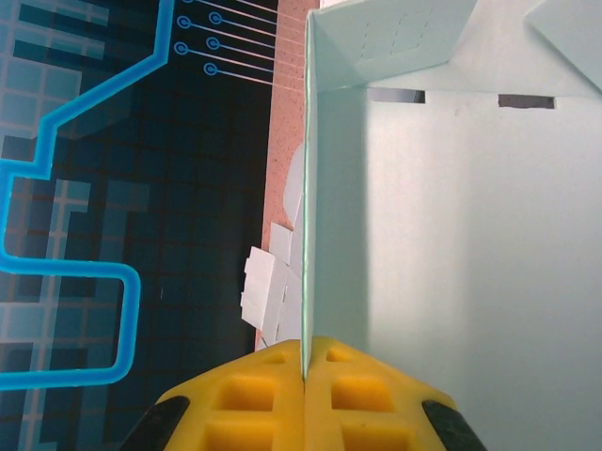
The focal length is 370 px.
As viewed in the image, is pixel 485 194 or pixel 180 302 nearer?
pixel 485 194

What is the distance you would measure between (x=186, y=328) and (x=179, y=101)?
0.282 meters

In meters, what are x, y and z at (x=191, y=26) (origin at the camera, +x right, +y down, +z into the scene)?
(-0.143, -0.259, 0.475)

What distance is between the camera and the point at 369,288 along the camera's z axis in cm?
11.3

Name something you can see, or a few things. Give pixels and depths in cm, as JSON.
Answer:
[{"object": "walls", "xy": [94, 141], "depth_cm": 41.9}]

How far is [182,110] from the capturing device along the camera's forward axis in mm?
460

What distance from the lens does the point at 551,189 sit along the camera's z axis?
12.9 cm

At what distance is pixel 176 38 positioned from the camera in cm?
46.6

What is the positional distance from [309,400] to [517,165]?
0.369 feet

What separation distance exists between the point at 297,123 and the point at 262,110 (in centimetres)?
12.2

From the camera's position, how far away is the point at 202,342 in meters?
0.442

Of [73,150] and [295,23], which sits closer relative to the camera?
[73,150]

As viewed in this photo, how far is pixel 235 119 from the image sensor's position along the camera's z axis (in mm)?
485

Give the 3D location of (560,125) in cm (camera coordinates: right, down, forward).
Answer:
(9.3, -3.6, 12.9)

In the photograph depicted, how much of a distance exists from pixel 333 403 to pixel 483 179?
0.320ft

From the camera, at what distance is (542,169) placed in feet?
0.424

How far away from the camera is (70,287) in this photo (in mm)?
396

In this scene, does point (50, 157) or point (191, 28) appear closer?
point (50, 157)
